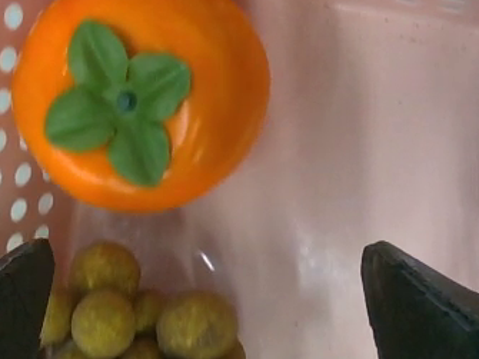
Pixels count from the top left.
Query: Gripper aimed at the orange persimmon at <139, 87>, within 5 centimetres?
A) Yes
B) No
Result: A)
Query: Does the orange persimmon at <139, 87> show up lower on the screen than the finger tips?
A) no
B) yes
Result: A)
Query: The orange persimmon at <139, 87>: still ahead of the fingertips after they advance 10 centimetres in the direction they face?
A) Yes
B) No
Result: B)
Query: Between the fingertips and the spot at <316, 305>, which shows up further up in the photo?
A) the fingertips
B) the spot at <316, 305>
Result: A)
